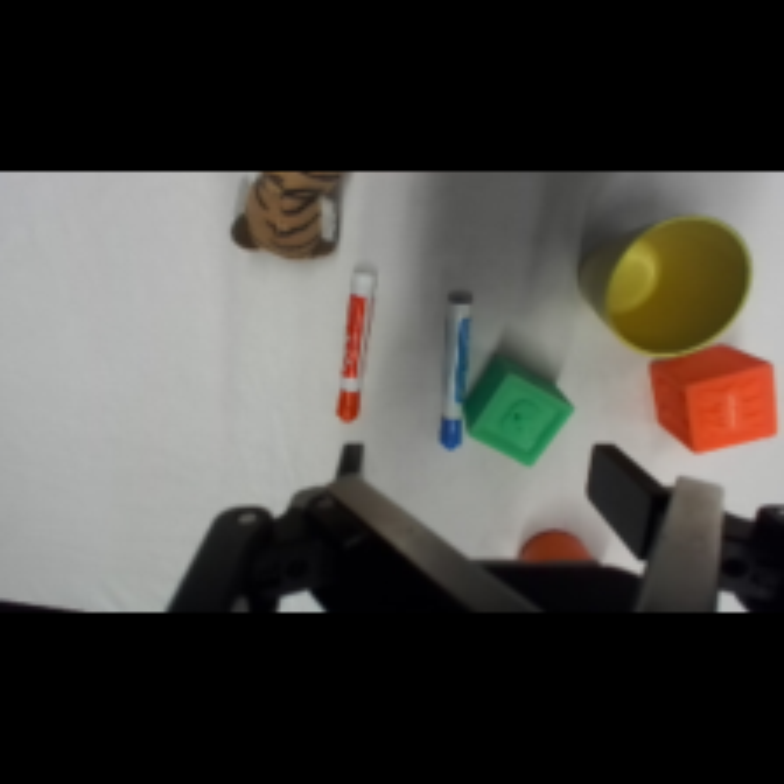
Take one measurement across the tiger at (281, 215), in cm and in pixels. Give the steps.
Real size ~ 6.4 cm
Edges: (239, 215), (337, 215)
Apparent size = 337 - 239 = 98 px
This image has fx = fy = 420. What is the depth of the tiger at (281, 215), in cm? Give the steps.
Depth = focal length * real size / apparent size = 420 * 6.4 / 98 = 27.4 cm
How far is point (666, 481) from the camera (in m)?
0.367
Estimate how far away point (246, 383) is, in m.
0.362
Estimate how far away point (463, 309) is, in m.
0.317
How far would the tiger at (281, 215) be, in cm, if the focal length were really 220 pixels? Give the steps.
Depth = focal length * real size / apparent size = 220 * 6.4 / 98 = 14.4 cm
